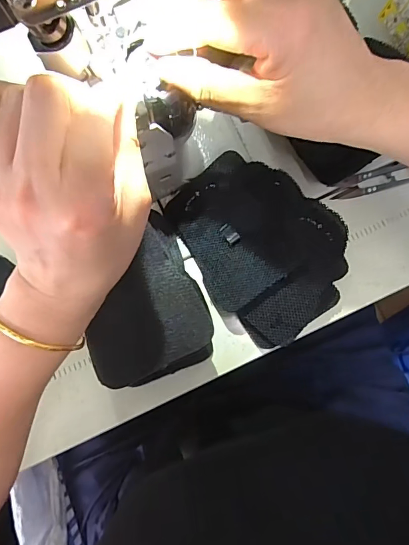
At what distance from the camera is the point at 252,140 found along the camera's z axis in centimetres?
40.1

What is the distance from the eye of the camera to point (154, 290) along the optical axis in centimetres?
29.7

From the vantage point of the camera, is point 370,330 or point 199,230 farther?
point 370,330

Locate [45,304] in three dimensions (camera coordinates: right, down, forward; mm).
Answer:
(-86, 17, 218)

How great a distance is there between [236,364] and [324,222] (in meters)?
0.153

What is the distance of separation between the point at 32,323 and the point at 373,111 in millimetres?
216

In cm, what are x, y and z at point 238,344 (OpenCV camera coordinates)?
(3.1, 6.7, 37.4)

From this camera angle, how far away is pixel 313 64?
0.189m

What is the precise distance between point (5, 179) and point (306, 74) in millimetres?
147

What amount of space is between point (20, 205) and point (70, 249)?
0.028 meters

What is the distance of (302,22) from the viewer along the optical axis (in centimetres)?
17.5

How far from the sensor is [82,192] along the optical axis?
170mm

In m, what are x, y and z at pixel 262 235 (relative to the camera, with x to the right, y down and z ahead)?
(0.051, -0.033, 0.356)

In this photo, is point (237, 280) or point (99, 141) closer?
point (99, 141)

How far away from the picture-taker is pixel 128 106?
0.207m

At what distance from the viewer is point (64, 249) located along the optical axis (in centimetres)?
18.1

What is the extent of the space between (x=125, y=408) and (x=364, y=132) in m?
0.293

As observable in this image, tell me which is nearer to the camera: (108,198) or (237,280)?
(108,198)

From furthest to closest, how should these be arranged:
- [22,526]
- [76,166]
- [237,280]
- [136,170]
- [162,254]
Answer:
[22,526] → [237,280] → [162,254] → [136,170] → [76,166]

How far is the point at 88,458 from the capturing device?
487 millimetres

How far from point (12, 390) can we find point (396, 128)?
260 mm

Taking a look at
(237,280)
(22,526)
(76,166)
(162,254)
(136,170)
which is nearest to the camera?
(76,166)

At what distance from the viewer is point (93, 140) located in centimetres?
17.4
